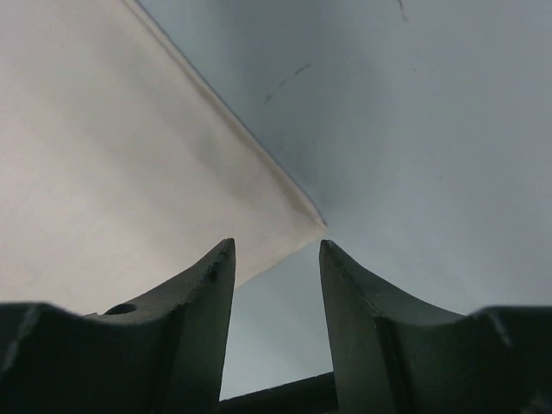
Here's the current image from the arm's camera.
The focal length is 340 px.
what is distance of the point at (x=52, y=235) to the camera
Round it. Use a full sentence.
The point at (x=52, y=235) sits 22 centimetres from the camera.

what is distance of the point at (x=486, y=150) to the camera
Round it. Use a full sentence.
The point at (x=486, y=150) sits 14 centimetres from the camera.

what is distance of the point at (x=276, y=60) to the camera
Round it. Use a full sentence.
The point at (x=276, y=60) sits 13 centimetres from the camera.

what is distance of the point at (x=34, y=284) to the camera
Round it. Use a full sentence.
The point at (x=34, y=284) sits 25 centimetres from the camera.

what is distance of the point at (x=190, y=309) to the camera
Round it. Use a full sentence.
The point at (x=190, y=309) sits 8 centimetres from the camera.

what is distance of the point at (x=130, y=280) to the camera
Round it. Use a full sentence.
The point at (x=130, y=280) sits 23 centimetres from the camera.

